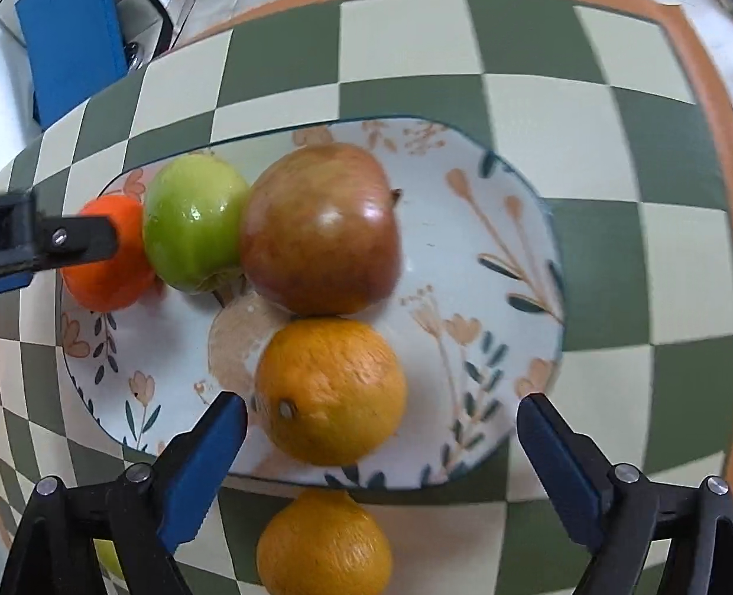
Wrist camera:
1. What is the depth value of the bright orange mandarin near <109, 267>, in meters? Leave out the unit.
0.141
2. Can you tell how far the yellow-orange orange near <330, 390> is from the camera, in meters? Leave out the unit.
0.107
3. So how far is the bright orange mandarin near <109, 267> from the red-brown apple near <320, 228>, in meters? Leave out the unit.
0.112
4. How far off is the green apple near <195, 223> from the spot at <106, 207>, in meters? Leave out the unit.
0.072
5. Depth estimate for the red-brown apple near <320, 228>, please. I need it in meters. Leave out the unit.
0.109
6. Is the spot at <288, 318> nearer to the camera than the floral white plate near <500, 249>, or the other way round?
floral white plate near <500, 249>
7. Depth comparison between the spot at <464, 110> and the green apple near <195, 223>: which is farther?
spot at <464, 110>
